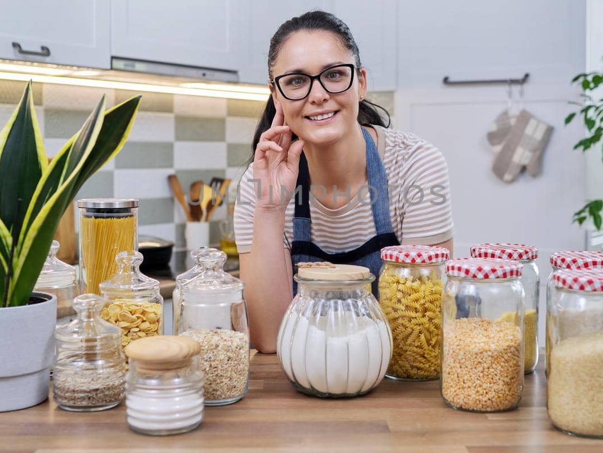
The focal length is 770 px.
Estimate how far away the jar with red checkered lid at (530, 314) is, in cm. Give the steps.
Opposite edges: (474, 245), (532, 371)
Actual size ≈ 20.1 cm
Size in the image = √((532 - 474)² + (371 - 245)²) = 139 px
Distance = focal length × actual size / size in the image = 770 × 20.1 / 139 = 111.3 cm
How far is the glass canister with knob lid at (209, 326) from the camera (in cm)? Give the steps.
Opposite edges: (204, 252), (220, 405)
Actual size ≈ 21.0 cm
Size in the image = √((220 - 204)² + (405 - 252)²) = 154 px
Distance = focal length × actual size / size in the image = 770 × 21.0 / 154 = 105.0 cm
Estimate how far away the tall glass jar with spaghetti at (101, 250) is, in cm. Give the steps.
Opposite edges: (97, 198), (97, 294)
Actual size ≈ 14.6 cm
Size in the image = 294 - 198 = 96 px
Distance = focal length × actual size / size in the image = 770 × 14.6 / 96 = 117.1 cm
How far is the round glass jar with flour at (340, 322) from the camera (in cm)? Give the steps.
Opposite edges: (331, 263), (331, 397)
Actual size ≈ 17.7 cm
Size in the image = 397 - 263 = 134 px
Distance = focal length × actual size / size in the image = 770 × 17.7 / 134 = 101.7 cm
